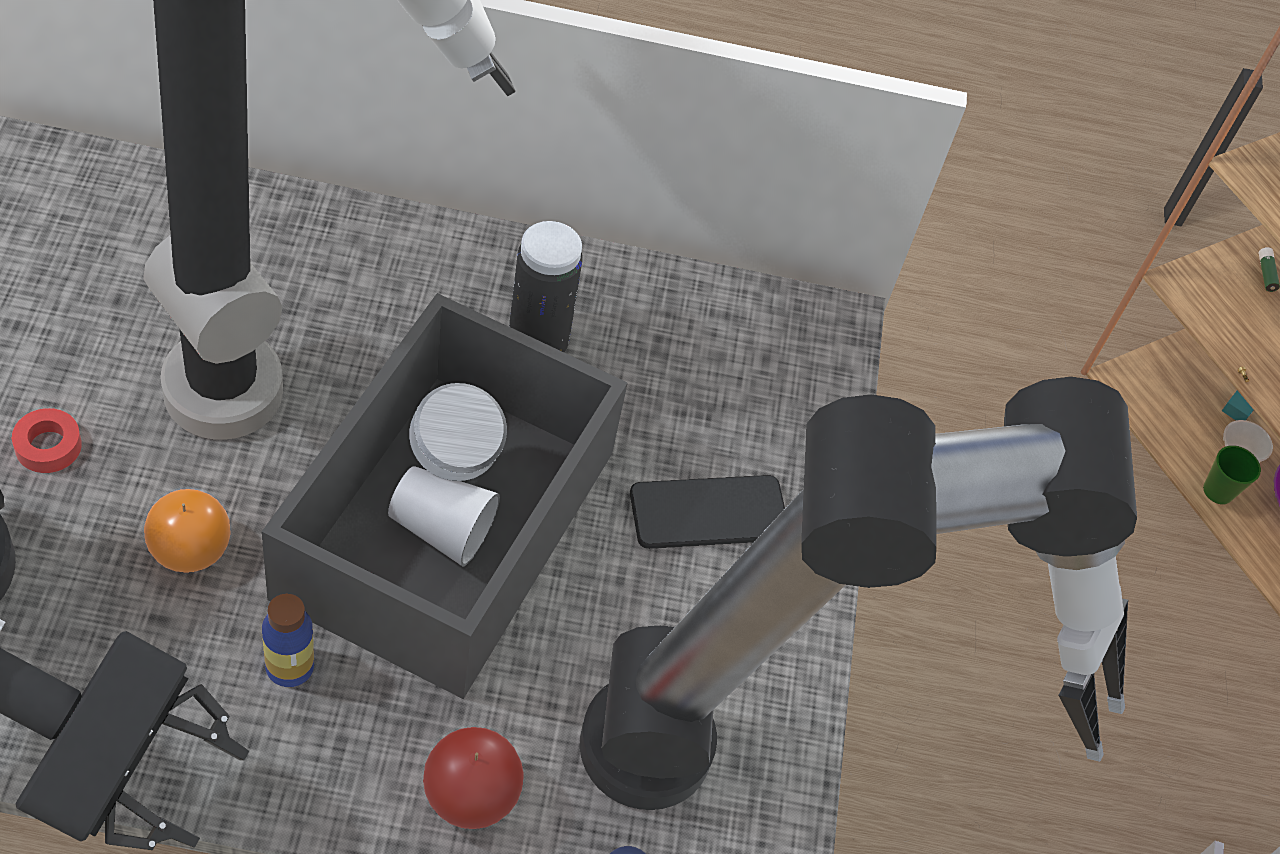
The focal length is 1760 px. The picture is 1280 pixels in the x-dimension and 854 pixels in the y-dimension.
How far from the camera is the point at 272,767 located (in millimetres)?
1488

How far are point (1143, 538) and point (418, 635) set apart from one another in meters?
1.501

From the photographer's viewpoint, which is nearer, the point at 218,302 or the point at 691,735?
the point at 691,735

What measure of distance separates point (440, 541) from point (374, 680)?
13.6 cm

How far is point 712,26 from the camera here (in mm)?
3161

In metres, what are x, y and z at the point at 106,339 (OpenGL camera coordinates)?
(-0.520, 0.085, -1.710)

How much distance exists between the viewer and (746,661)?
132.3 cm

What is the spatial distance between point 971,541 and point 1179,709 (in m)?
0.376

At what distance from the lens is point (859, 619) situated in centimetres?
250.9

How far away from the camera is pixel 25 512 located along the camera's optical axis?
1.592 m

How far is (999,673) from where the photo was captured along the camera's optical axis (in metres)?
2.489

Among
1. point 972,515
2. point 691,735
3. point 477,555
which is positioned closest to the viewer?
point 972,515

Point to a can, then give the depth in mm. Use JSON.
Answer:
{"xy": [458, 432], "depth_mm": 1578}

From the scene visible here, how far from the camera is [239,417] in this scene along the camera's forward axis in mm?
1641

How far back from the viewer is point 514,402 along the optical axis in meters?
1.701

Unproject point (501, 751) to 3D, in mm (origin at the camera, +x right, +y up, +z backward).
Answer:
(-114, -267, -1447)

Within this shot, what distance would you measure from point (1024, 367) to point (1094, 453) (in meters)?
1.620
